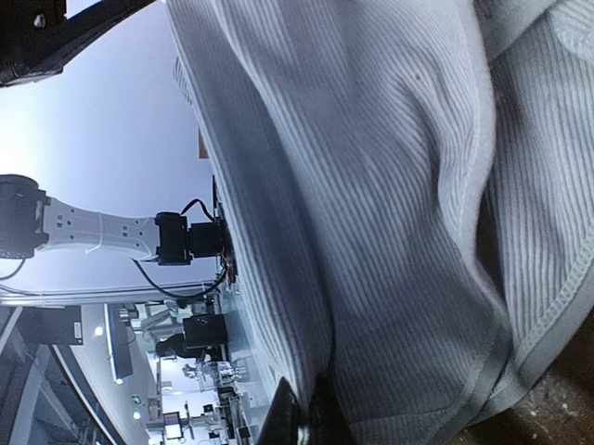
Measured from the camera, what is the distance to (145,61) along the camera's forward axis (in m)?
0.537

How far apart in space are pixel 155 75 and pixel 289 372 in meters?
0.664

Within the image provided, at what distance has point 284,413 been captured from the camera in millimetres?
69

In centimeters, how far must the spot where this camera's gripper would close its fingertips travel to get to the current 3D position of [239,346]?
50.7

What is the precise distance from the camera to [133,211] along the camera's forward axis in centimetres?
69.0

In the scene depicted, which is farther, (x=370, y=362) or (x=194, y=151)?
(x=194, y=151)

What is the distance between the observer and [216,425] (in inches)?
107.22

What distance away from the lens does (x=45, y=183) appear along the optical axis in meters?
0.569

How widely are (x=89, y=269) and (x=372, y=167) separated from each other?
88.3cm

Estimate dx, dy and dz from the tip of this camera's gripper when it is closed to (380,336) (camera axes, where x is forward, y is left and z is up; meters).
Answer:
(-0.009, -0.021, 0.022)

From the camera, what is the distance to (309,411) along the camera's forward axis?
0.231 feet

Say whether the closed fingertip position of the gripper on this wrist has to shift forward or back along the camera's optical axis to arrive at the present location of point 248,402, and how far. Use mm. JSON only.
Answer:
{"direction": "forward", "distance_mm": 456}

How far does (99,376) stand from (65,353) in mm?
511

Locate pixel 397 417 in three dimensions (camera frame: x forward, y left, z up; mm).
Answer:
(80, -29, -60)

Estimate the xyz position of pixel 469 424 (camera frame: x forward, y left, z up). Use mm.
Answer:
(73, -52, -63)

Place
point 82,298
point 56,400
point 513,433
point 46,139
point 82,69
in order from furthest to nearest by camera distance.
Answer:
1. point 56,400
2. point 82,298
3. point 46,139
4. point 82,69
5. point 513,433

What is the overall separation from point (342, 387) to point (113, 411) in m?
4.462

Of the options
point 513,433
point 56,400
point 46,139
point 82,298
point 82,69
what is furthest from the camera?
point 56,400

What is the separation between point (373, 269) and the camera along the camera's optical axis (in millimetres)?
84

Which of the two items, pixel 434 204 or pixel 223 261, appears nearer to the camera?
pixel 434 204

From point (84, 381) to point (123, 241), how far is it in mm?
3895

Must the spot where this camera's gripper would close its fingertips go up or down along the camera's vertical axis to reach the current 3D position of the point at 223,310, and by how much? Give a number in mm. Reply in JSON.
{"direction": "down", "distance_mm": 174}

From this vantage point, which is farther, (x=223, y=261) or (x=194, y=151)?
(x=194, y=151)

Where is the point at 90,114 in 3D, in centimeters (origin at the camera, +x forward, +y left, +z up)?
(54.5, 45.0, 22.6)

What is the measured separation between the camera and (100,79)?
51.9 cm

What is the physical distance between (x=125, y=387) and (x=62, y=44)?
419.6 cm

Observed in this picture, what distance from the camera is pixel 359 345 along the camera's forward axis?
0.083 meters
